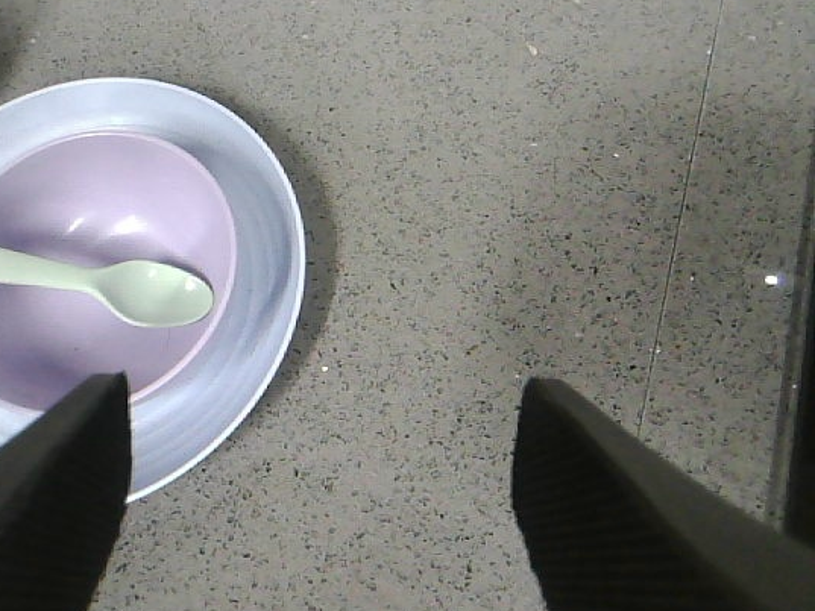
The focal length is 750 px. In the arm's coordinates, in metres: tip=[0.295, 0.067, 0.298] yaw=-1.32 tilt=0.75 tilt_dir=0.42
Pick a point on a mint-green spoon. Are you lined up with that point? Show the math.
Mint-green spoon: pixel (149, 293)
Where the gripper would land if lowered straight down: (394, 495)
Error right in the picture ≈ -0.115 m
Error up in the picture ≈ 0.090 m
Picture right, in the arm's axes = (cos(yaw), sin(yaw)) = (cos(-1.32), sin(-1.32)) = (0.248, -0.969)
Picture up, in the arm's axes = (-sin(yaw), cos(yaw)) = (0.969, 0.248)
Move = error right × picture right + error up × picture up = -0.115 × (0.248, -0.969) + 0.090 × (0.969, 0.248) = (0.059, 0.134) m
Goal = tip + move = (0.295, 0.067) + (0.059, 0.134) = (0.354, 0.201) m
Distance to move = √(0.059² + 0.134²) = 0.146 m
Lined up (within 0.02 m)? 0.146 ≥ 0.02, so no
